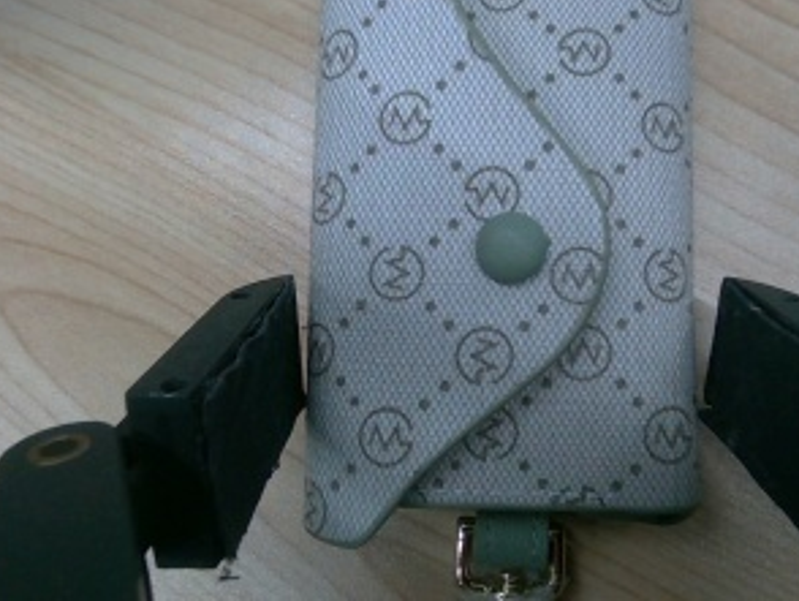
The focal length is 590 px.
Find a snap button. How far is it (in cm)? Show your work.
Pixel: (504, 240)
Endpoints: (476, 248), (547, 248)
Size in the image = 547 - 476 = 71 px
Physical size ≈ 1.0 cm
Distance from the camera = focal length · physical size / size in the image = 590 · 1.0 / 71 = 8.3 cm
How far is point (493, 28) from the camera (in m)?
0.095
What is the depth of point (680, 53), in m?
0.097
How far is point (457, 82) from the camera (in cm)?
9.0
